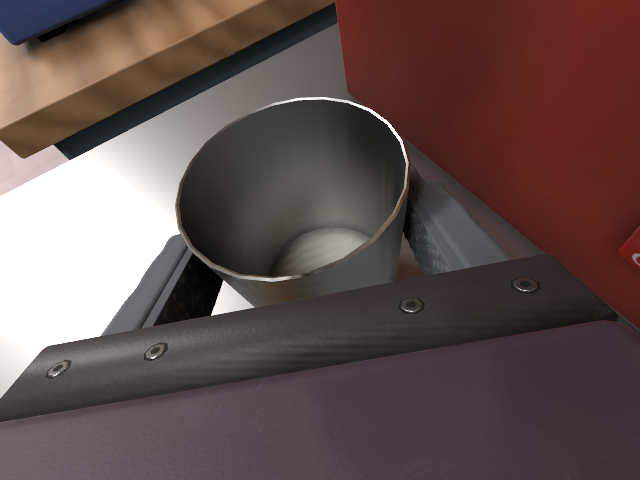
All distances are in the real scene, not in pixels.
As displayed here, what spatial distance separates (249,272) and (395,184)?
8.4 centimetres

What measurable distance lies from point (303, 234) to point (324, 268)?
11.3cm

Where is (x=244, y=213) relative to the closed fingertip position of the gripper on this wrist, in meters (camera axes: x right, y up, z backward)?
(-0.031, -0.007, 0.007)

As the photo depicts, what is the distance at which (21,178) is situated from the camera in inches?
68.77

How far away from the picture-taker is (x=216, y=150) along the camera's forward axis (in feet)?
0.50

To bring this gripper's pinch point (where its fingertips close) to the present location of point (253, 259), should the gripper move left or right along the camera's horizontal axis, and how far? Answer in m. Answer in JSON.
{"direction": "left", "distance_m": 0.029}

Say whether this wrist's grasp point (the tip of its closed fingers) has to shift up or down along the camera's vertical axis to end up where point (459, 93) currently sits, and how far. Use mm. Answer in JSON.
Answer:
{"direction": "up", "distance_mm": 54}

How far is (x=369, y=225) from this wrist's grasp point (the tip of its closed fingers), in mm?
37

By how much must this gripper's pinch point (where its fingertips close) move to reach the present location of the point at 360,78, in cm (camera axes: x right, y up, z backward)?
(3.5, 9.6, -7.8)

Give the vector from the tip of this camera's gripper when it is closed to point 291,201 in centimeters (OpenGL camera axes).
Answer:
(-0.9, 0.1, -1.1)

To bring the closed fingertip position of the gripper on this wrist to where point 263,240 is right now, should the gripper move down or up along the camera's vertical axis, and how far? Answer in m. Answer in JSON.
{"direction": "down", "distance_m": 0.020}

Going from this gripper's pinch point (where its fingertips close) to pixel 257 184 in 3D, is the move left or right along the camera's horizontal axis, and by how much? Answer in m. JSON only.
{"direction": "left", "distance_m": 0.024}

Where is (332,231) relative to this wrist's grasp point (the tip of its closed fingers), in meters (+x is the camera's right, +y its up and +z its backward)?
(0.013, -0.014, -0.030)

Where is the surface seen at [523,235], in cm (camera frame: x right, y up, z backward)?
(11.1, 0.2, -20.2)

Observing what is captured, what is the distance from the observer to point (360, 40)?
9.30 inches

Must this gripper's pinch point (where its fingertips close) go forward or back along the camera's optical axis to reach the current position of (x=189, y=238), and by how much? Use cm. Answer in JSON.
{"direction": "back", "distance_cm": 6.2}

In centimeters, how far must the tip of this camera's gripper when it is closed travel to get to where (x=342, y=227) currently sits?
3.7

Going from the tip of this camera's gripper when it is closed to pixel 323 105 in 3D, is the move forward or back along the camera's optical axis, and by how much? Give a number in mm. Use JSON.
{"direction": "back", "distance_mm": 34}

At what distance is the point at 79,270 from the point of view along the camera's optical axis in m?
0.25

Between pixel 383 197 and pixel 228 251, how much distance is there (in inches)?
2.91
